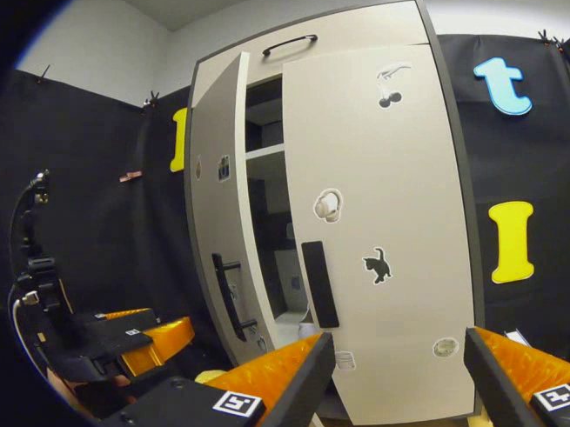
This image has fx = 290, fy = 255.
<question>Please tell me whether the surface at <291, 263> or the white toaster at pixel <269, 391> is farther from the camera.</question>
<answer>No white toaster in this image.</answer>
